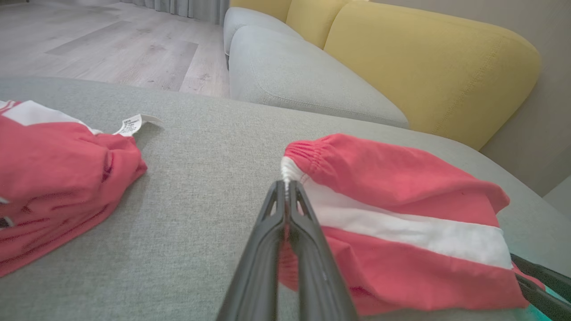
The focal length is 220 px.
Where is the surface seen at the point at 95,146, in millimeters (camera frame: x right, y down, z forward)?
(-116, -14, 129)

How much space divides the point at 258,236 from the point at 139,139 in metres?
0.21

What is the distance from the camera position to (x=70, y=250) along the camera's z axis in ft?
0.43

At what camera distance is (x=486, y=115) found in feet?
2.28

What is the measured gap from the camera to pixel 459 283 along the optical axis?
165mm

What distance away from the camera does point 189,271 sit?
14.3cm

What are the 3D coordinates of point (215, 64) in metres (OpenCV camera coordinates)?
(-0.546, -0.817, 1.669)

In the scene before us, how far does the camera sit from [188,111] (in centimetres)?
29.5

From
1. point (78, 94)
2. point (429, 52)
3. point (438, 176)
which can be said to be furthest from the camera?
point (429, 52)

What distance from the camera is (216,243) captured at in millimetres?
161

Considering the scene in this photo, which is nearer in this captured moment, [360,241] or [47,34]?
[360,241]

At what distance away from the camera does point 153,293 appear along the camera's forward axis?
0.420 ft

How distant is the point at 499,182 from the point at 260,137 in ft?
1.59

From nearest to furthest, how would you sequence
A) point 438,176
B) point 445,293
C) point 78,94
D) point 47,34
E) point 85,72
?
point 445,293 → point 438,176 → point 78,94 → point 85,72 → point 47,34

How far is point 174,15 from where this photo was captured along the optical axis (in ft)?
8.97

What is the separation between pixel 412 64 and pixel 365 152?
0.88 metres

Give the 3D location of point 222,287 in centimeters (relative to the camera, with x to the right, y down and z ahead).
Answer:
(-4.1, 7.7, 14.1)

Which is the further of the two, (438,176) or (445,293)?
(438,176)

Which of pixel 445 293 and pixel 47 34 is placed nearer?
pixel 445 293

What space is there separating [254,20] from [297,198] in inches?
73.05

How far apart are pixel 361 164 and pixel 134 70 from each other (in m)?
1.53

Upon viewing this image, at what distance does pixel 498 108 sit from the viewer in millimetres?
688

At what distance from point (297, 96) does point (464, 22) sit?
638 mm
